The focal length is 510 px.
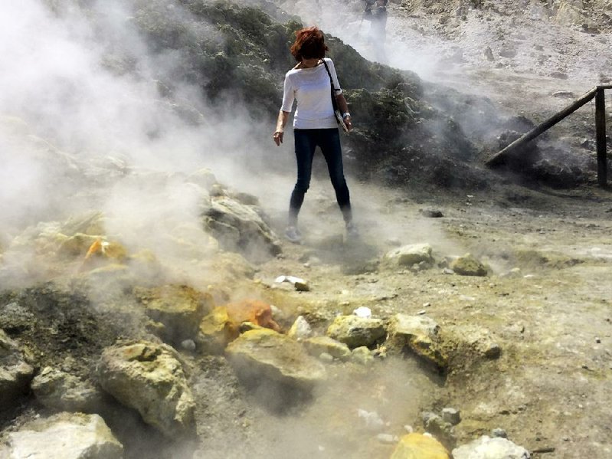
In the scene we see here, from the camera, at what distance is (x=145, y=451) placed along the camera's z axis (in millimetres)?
1890

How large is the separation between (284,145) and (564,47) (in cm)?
1050

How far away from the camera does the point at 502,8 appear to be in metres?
14.7

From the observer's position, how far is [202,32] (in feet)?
21.6

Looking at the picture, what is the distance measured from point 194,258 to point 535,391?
2028 millimetres

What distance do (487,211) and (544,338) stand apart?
3.22 m

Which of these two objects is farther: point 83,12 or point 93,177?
point 83,12

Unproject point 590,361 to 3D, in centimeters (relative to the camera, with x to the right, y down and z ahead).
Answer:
(124, 57, 223)

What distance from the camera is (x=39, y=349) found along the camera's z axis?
206cm

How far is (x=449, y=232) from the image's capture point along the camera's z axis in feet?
14.6

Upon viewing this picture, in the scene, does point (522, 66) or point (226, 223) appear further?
point (522, 66)

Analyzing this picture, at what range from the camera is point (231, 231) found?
3694 millimetres

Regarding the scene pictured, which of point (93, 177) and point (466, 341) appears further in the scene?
point (93, 177)

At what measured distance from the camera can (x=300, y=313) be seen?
9.16ft

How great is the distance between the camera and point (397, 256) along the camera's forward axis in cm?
363

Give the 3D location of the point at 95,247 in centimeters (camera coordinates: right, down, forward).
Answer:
(-112, 10, 273)

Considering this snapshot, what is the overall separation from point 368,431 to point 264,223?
7.77 ft

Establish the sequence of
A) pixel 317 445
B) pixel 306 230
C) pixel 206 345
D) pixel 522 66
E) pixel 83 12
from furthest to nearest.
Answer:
pixel 522 66 > pixel 83 12 > pixel 306 230 > pixel 206 345 > pixel 317 445

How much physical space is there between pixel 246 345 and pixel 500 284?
1684 mm

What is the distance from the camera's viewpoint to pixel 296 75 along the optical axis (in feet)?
12.0

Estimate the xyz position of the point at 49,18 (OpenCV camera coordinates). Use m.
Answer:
(-2.64, -2.17, 5.26)

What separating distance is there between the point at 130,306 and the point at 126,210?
1240 mm

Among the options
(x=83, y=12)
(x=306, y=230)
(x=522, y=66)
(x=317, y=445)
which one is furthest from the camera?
(x=522, y=66)
